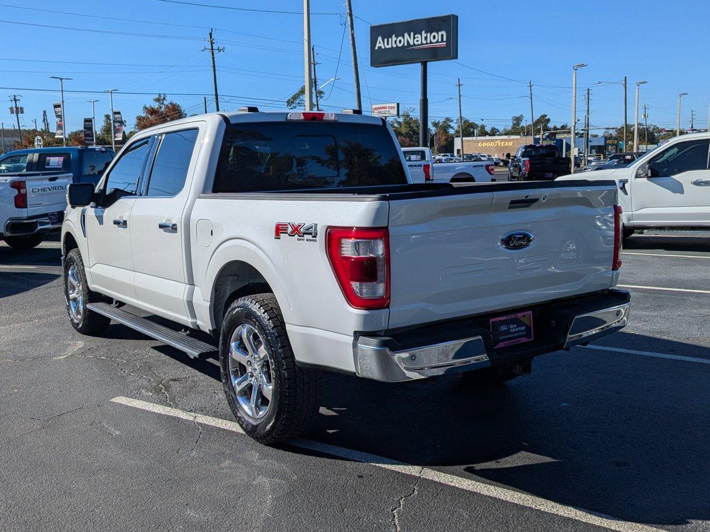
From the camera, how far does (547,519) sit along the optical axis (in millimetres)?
3548

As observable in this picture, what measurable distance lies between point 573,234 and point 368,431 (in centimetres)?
175

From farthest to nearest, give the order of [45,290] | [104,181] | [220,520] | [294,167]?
[45,290]
[104,181]
[294,167]
[220,520]

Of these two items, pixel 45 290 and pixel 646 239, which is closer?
pixel 45 290

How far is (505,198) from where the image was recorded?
3.97 meters

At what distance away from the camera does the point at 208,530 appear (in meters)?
3.48

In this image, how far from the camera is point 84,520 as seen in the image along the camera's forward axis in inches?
141

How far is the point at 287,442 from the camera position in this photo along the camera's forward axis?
445 centimetres

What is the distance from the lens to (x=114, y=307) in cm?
659

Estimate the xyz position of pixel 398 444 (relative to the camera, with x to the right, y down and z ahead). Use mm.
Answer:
(262, 1079, 4484)

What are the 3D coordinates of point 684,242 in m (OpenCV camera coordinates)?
(6.10, -0.43, 13.82)

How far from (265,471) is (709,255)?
1038 cm

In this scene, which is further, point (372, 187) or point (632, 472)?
point (372, 187)

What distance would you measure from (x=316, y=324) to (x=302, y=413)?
63 centimetres

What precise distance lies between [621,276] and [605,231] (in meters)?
5.92

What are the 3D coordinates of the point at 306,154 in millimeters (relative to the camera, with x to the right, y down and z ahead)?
(-353, -813, 5385)

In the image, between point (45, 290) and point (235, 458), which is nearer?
point (235, 458)

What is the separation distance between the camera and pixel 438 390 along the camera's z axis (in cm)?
548

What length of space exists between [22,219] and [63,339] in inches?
241

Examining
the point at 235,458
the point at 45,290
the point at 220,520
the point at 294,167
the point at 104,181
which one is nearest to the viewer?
the point at 220,520

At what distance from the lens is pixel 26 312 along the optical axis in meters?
8.44

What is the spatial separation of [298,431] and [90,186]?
3.56 m

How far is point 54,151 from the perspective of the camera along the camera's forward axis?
15173 mm
